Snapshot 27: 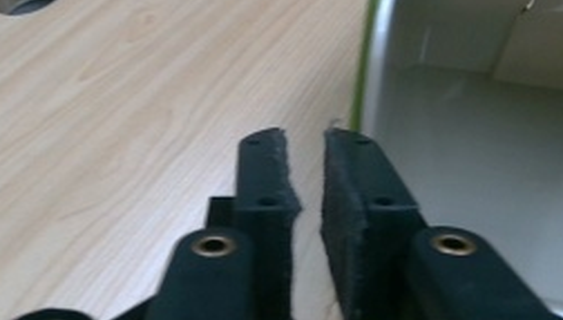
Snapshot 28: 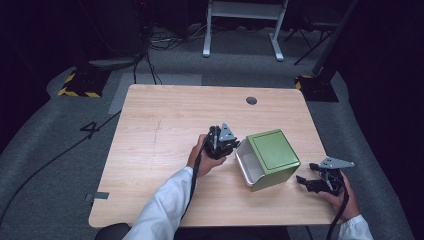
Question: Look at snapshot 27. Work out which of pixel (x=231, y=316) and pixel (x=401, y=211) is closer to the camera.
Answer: pixel (x=231, y=316)

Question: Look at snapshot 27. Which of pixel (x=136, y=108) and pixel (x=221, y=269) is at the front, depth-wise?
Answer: pixel (x=221, y=269)

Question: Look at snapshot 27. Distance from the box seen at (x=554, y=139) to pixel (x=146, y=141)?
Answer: 186 mm

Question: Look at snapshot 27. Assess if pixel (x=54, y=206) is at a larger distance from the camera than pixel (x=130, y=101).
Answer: no

